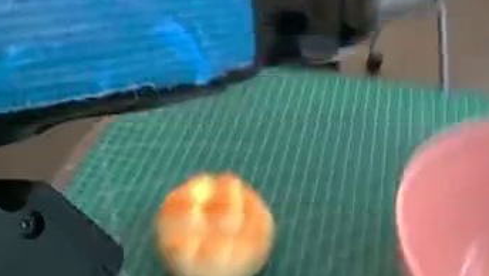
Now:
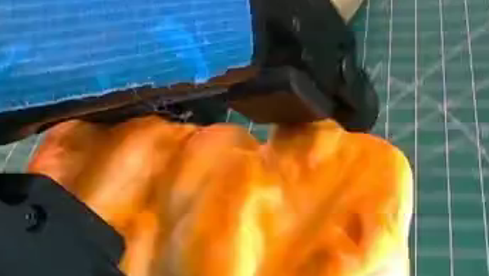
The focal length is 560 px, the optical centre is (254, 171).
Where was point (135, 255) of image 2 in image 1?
out of view
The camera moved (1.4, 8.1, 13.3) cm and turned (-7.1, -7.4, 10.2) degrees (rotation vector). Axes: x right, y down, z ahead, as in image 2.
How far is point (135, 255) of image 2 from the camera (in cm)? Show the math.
Same point in image 1: out of view, so can't triangulate
Estimated depth ≈ 12.0 cm
